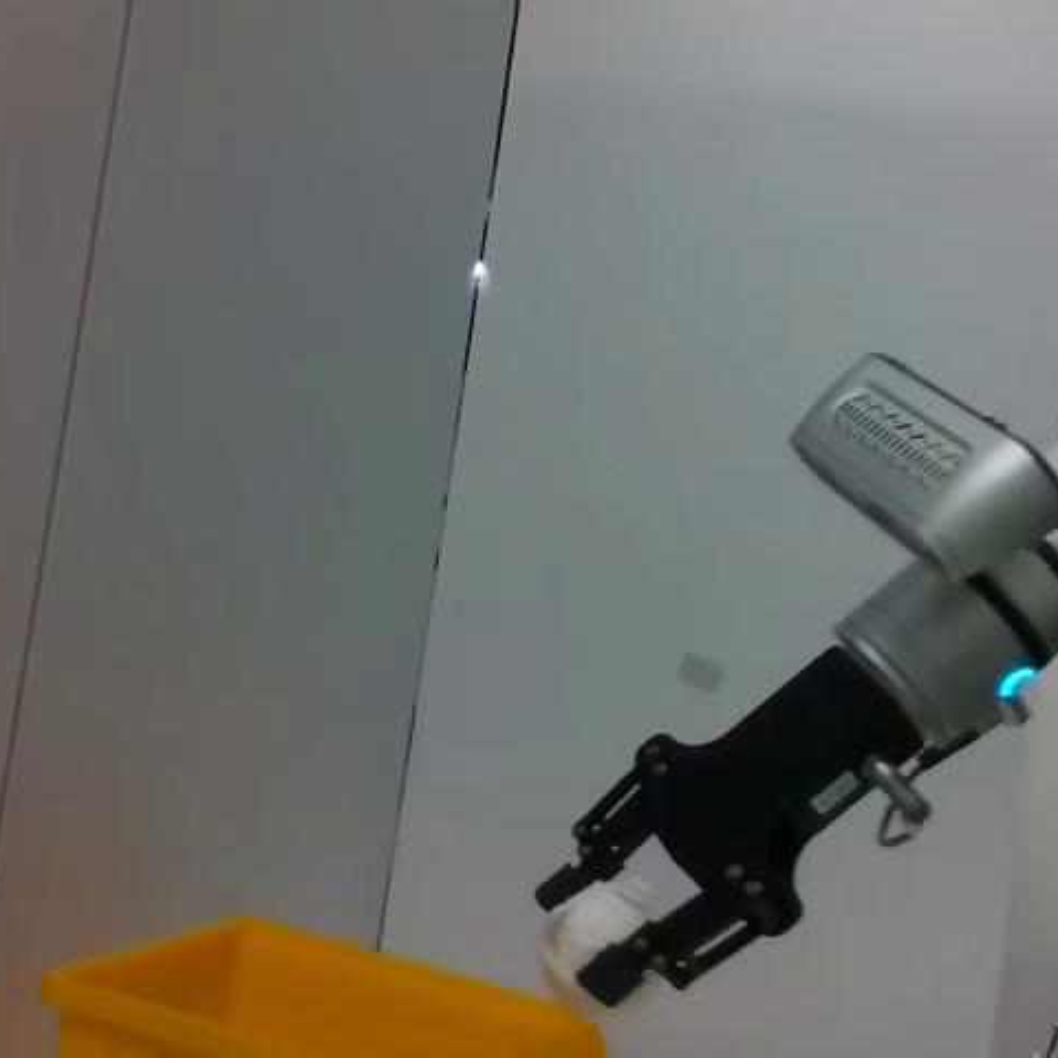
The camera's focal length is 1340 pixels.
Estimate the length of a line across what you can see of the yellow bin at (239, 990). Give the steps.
Actual size ≈ 18.9 cm
Edge pixels: (42, 988), (499, 988)
Apparent size = 499 - 42 = 457 px
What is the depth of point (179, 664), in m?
0.680
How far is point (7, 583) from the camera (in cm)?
56.1
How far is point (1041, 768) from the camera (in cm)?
243.7
